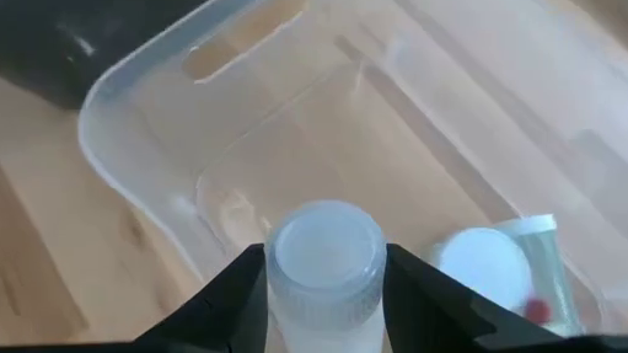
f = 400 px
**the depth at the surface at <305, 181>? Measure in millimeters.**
190 mm

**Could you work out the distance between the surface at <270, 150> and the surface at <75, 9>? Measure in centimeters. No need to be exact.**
10 cm

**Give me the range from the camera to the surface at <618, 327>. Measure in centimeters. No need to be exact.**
17 cm

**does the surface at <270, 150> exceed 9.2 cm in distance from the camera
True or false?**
true

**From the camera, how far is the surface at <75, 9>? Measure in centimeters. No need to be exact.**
14 cm

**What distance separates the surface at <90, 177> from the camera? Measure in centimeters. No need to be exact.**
19 cm

